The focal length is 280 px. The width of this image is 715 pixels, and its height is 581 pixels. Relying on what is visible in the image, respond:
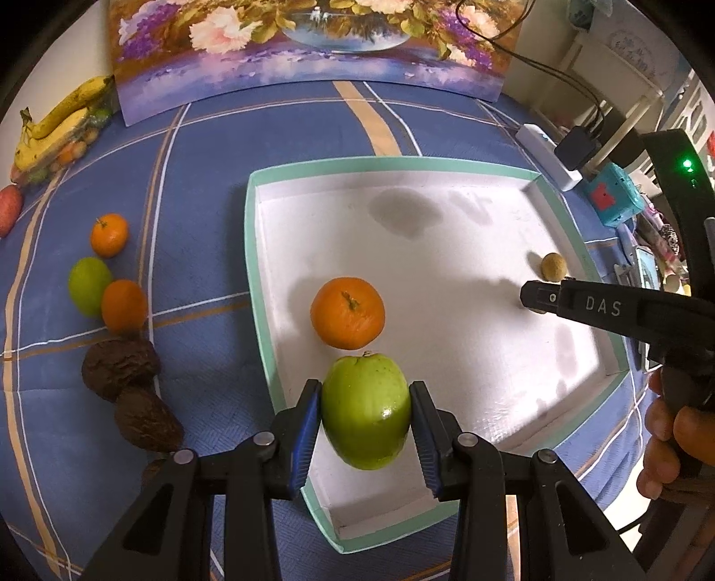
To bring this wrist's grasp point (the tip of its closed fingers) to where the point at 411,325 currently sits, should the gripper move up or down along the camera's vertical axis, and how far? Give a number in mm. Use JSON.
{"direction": "up", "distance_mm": 28}

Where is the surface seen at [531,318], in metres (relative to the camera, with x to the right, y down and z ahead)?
(0.137, 0.003, 0.190)

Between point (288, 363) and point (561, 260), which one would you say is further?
point (561, 260)

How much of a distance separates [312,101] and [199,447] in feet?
1.103

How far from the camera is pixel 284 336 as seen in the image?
154mm

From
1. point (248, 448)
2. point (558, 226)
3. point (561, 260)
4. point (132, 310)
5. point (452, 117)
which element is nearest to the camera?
point (248, 448)

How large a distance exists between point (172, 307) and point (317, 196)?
129mm

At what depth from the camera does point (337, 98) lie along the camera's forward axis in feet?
0.806

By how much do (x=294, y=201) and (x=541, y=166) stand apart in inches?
13.90

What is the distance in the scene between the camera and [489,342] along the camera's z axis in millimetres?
176

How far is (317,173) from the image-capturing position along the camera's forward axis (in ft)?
0.573

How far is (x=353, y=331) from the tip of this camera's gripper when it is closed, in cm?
2.7

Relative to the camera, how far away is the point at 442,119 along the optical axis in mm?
265

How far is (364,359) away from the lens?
0.111m

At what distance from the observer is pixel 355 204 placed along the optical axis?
19.3cm

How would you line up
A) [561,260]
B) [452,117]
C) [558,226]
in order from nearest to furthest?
[561,260], [558,226], [452,117]

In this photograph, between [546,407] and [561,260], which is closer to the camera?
[546,407]

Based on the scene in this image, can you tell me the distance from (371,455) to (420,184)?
0.678 ft

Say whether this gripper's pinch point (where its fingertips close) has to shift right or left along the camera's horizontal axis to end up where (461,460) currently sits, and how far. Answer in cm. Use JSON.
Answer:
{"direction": "right", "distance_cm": 3.0}

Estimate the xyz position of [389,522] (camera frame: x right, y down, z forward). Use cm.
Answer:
(1.6, 11.6, 12.1)

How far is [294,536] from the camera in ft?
0.382

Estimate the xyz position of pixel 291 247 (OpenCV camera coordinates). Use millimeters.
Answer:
(-46, -44, 172)

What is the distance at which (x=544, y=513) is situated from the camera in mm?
43

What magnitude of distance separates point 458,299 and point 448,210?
0.082m

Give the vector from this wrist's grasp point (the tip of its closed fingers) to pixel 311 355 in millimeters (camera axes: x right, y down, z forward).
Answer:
(-28, -11, 22)

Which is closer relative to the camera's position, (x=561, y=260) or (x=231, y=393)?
(x=231, y=393)

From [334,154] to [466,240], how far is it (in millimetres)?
132
